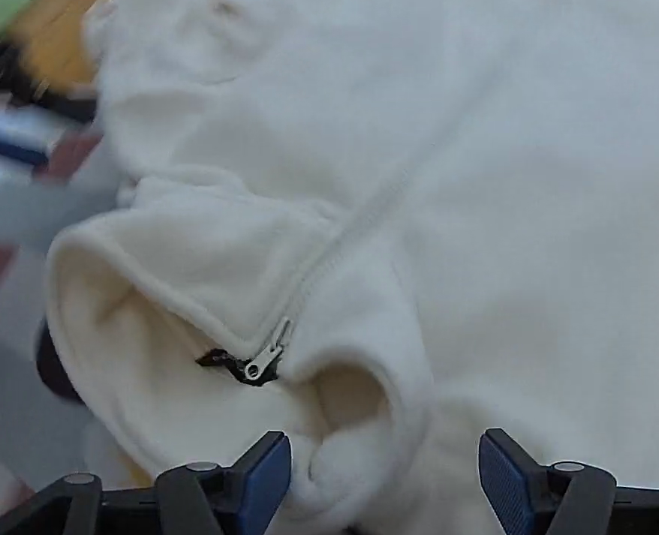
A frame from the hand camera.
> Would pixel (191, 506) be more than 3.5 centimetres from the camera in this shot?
yes
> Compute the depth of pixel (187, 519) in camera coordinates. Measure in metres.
roughly 0.075 metres
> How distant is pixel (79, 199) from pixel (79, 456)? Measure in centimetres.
roughly 20.2 centimetres
